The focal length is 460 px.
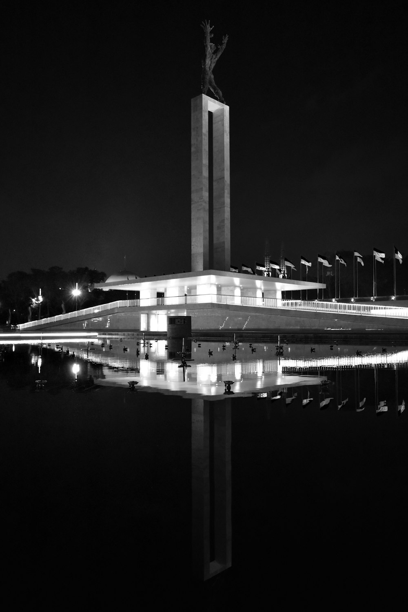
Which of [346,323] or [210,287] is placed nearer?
[346,323]

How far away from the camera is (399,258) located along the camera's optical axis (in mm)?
45344

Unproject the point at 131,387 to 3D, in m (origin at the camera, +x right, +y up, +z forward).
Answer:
(-1.60, -1.80, 10.14)

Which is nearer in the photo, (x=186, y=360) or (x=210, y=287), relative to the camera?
(x=186, y=360)

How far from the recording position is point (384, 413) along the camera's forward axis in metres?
7.75

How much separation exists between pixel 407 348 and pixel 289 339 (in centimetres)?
859

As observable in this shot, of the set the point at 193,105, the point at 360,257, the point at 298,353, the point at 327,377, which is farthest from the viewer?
the point at 360,257

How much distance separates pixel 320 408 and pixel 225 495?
429 cm

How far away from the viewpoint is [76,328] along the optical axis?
48469 mm

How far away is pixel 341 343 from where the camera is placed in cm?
2714

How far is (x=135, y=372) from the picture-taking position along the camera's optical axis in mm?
13758

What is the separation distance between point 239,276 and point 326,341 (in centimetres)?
1510

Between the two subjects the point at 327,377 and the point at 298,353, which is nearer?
the point at 327,377

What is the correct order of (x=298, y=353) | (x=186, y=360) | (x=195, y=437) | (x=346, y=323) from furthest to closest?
(x=346, y=323)
(x=298, y=353)
(x=186, y=360)
(x=195, y=437)

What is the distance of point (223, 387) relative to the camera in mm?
10422

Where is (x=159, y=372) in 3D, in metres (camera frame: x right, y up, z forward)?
(-1.33, -1.99, 13.70)

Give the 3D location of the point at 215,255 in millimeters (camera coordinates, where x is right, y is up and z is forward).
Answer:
(1132, 4945, 44531)

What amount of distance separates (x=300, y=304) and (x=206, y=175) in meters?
15.1

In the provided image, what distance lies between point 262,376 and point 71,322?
3980 centimetres

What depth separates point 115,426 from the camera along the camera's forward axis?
22.7 ft

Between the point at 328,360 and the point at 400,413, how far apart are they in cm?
990

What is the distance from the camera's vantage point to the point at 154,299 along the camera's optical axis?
46469 millimetres

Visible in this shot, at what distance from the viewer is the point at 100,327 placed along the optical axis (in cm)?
4784
